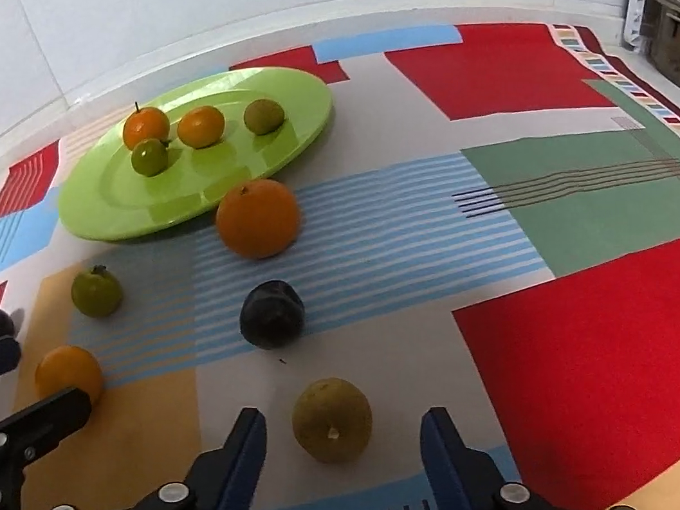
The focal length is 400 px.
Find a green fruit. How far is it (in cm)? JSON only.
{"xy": [96, 290], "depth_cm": 17.2}
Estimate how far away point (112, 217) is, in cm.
21.6
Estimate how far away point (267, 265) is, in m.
0.190
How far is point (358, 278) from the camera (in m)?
0.179
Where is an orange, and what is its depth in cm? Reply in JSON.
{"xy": [260, 215], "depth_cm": 17.2}
